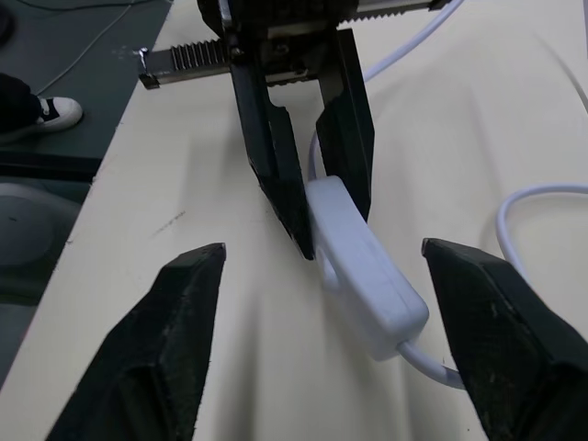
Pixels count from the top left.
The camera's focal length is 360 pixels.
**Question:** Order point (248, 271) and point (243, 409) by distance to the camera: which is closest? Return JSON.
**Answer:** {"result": "point (243, 409)"}

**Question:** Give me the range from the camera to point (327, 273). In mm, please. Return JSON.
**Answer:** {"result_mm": 101}

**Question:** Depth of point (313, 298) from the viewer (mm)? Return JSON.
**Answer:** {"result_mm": 163}

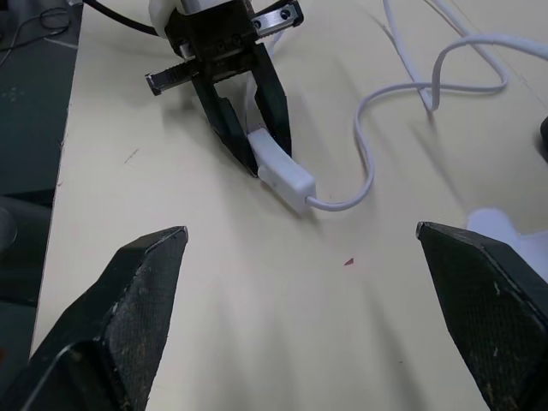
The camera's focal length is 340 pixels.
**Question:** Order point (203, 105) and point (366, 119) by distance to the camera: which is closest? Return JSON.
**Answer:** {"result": "point (203, 105)"}

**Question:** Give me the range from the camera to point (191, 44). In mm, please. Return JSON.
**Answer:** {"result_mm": 205}

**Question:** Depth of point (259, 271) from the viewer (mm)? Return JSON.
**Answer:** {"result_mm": 194}

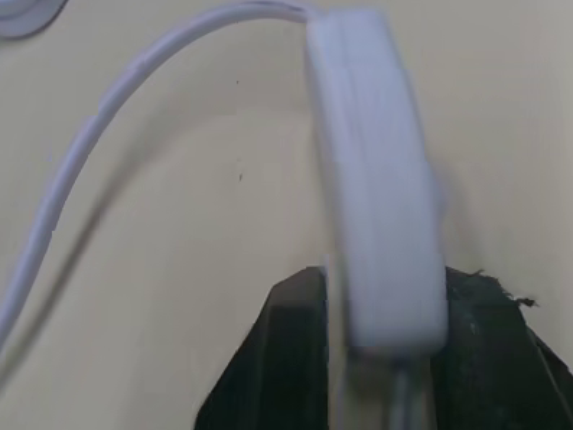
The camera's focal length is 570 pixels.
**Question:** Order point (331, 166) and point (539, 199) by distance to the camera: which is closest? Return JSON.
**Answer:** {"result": "point (331, 166)"}

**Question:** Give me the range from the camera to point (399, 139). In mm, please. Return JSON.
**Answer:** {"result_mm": 80}

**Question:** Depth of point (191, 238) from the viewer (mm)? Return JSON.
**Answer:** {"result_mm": 122}

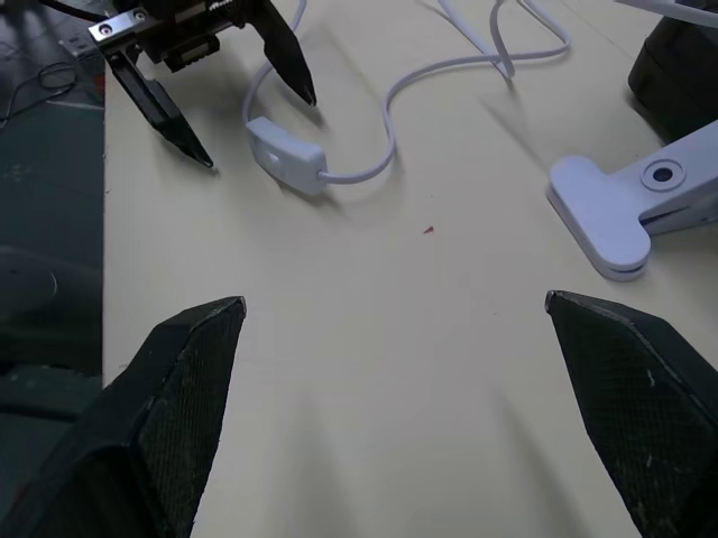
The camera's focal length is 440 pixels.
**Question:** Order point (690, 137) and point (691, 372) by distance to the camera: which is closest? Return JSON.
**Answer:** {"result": "point (691, 372)"}

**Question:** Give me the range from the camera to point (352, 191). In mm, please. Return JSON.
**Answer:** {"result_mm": 256}

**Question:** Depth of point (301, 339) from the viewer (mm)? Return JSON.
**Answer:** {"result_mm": 203}

